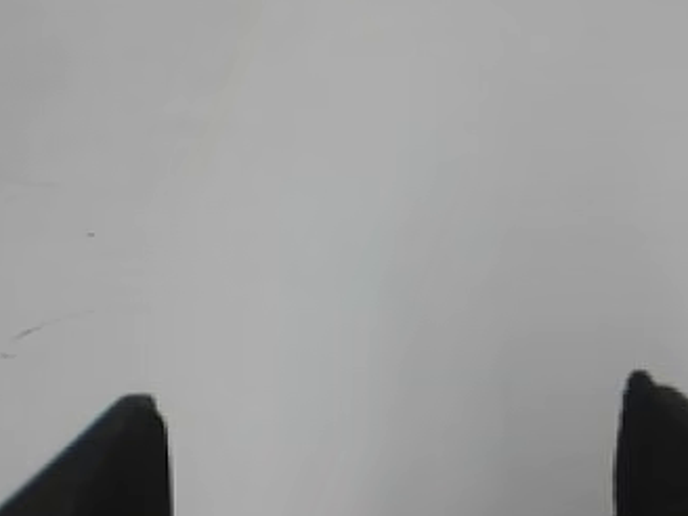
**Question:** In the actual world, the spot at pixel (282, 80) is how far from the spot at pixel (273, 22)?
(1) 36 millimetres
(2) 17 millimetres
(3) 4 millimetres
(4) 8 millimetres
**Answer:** (1)

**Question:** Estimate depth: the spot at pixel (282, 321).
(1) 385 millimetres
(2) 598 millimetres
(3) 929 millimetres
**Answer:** (1)

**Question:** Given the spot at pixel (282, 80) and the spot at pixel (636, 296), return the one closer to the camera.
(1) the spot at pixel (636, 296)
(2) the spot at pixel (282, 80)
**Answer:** (1)

